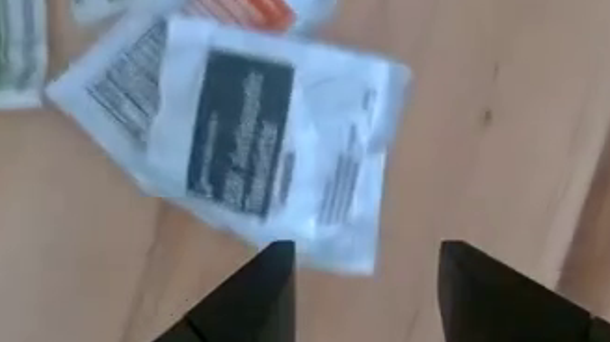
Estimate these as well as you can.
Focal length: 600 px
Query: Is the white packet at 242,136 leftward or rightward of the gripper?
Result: left
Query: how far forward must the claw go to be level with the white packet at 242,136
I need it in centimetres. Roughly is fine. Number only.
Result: 4
